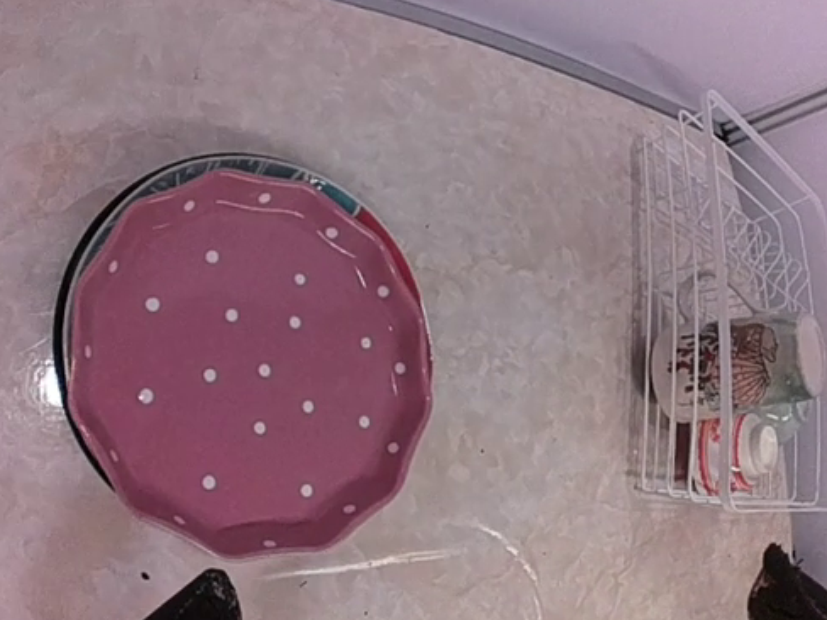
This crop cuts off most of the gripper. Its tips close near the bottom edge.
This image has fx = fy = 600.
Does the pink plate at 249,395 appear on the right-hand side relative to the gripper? nope
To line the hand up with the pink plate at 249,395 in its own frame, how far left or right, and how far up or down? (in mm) It's 117 mm left and 74 mm down in the gripper's frame.
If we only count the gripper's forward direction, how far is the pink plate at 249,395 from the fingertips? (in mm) The pink plate at 249,395: 169 mm.
